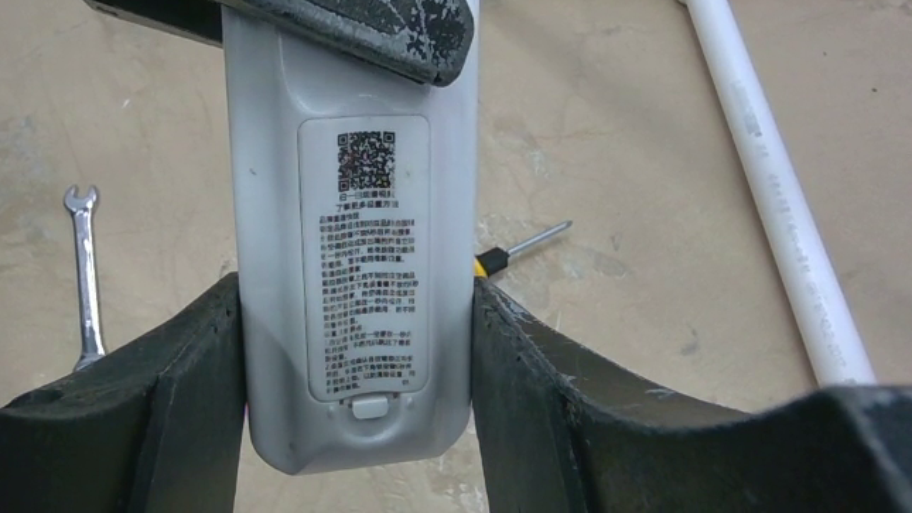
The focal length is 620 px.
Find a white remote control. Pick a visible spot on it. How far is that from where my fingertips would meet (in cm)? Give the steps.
Where the fingertips would meet: pixel (362, 291), depth ≈ 14.8 cm
White remote control: pixel (351, 260), depth ≈ 11.7 cm
Forward = object depth − fingertip depth = 11.7 − 14.8 = -3.1 cm
Right of the fingertips ≈ -0.2 cm
Down from the fingertips ≈ -1.1 cm
Total distance = √(forward² + right² + down²) = √((-3.1)² + (-0.2)² + (-1.1)²) = 3.3 cm
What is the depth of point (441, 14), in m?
0.102
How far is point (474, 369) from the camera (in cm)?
13.2
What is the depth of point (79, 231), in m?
0.377
